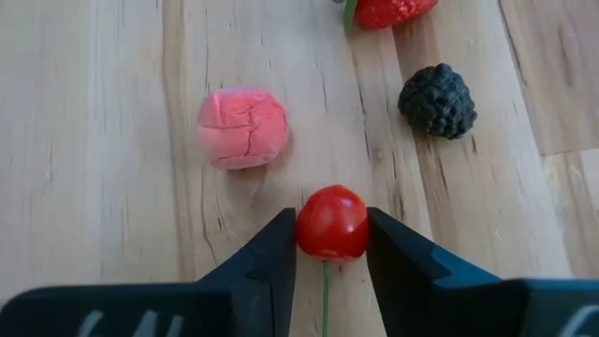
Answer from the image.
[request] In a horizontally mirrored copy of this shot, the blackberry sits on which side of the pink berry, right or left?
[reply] left
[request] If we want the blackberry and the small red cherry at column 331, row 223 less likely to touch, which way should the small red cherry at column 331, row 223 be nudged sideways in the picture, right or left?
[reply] left
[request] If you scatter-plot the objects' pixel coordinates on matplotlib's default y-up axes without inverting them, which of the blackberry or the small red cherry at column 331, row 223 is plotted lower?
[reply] the blackberry
